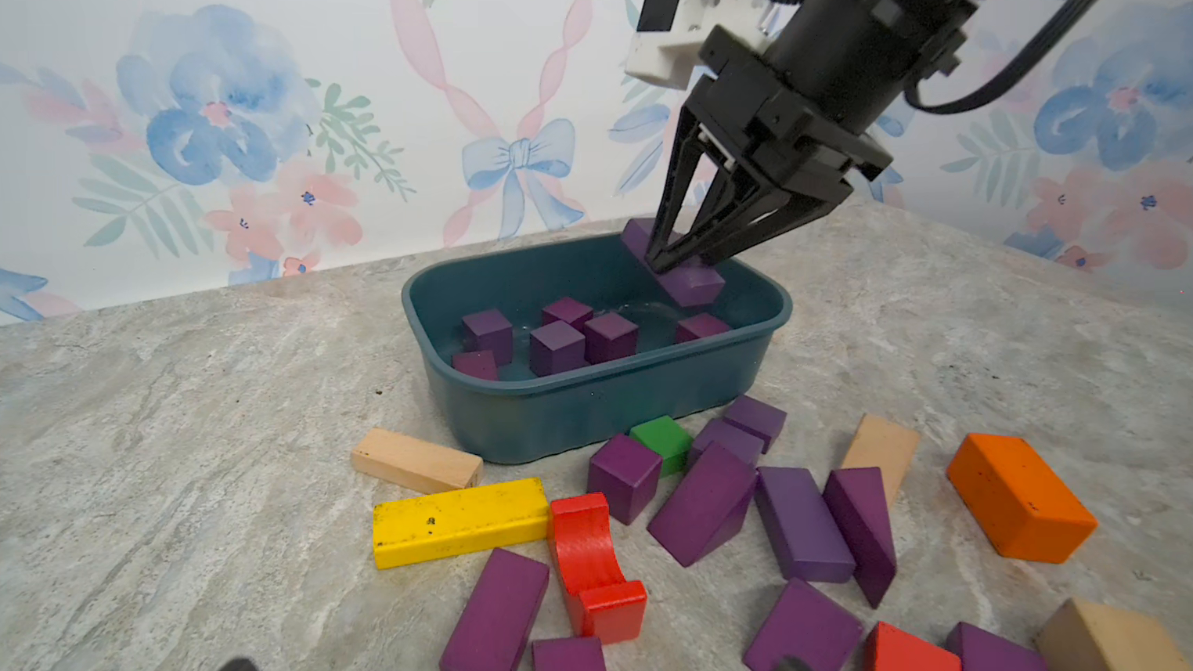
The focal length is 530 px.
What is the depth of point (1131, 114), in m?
0.517
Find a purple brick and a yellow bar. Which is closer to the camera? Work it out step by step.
Purple brick: at (489, 639), depth ≈ 21.9 cm
Yellow bar: at (494, 515), depth ≈ 26.8 cm
Depths: 21.9 < 26.8
Closer to the camera: purple brick
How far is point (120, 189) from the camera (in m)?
0.473
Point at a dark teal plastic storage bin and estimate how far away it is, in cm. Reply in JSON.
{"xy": [520, 417], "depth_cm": 28.6}
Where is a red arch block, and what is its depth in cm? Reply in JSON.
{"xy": [603, 600], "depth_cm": 21.7}
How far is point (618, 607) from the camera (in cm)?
21.8
